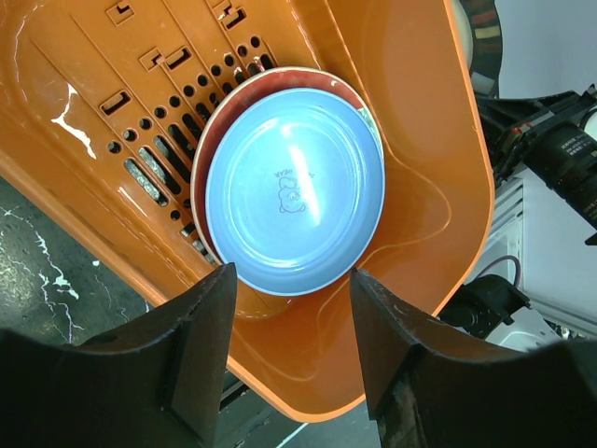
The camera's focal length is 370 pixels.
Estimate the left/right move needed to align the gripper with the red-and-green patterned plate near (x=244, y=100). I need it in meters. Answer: 0.05 meters to the left.
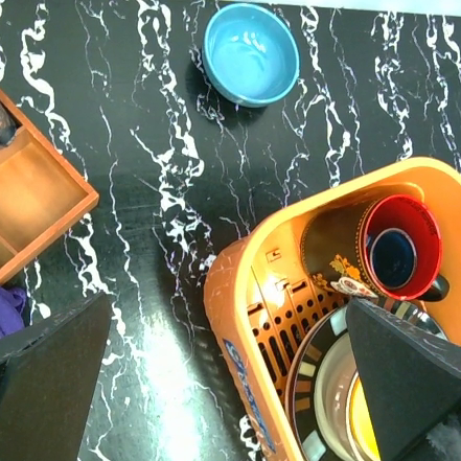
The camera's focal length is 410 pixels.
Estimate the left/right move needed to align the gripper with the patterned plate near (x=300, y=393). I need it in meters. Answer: 0.07 meters to the right.
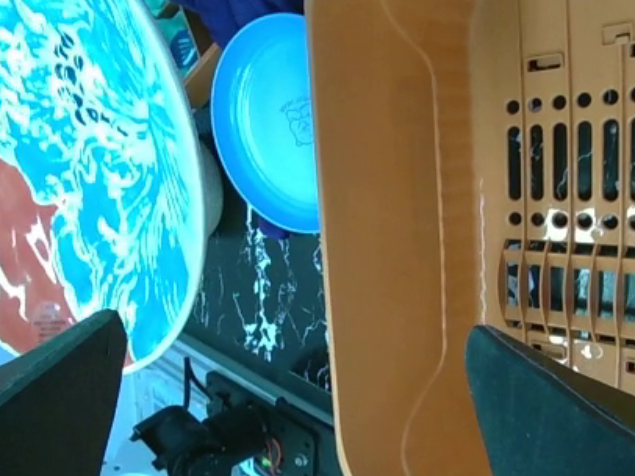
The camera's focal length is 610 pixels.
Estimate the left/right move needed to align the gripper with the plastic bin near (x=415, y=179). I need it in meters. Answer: 0.08 meters to the right.
